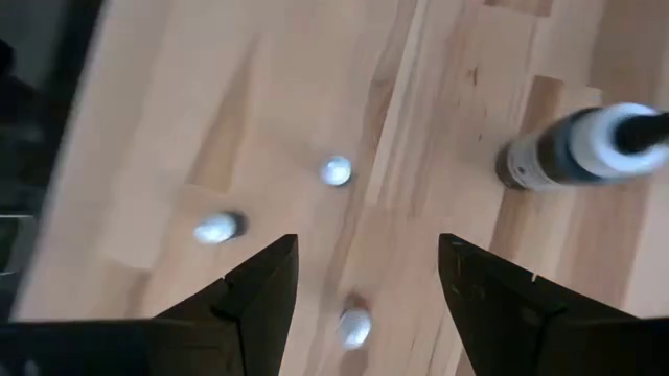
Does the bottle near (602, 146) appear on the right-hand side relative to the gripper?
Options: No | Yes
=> Yes
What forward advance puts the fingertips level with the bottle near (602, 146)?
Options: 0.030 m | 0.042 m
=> 0.030 m
